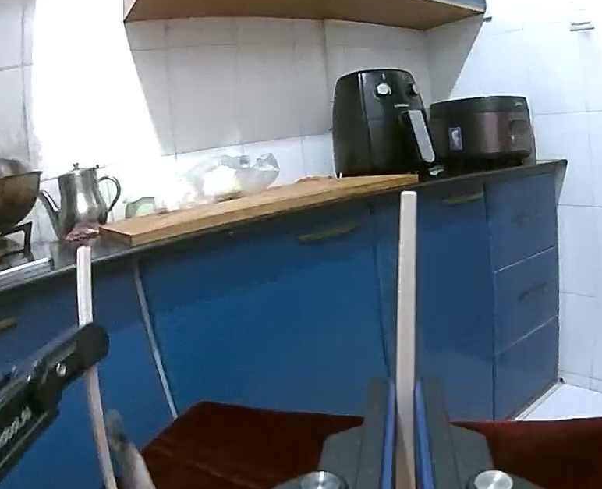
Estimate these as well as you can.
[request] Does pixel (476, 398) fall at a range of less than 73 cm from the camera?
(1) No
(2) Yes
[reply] 1
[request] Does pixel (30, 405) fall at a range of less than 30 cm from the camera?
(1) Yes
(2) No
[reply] 1
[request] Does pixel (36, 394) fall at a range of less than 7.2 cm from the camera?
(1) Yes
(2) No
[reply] 2
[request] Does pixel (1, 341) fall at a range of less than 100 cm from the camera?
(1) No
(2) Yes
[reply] 2
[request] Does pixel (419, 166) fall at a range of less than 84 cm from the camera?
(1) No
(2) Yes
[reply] 1
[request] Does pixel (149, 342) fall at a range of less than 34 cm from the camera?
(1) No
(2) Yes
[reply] 1
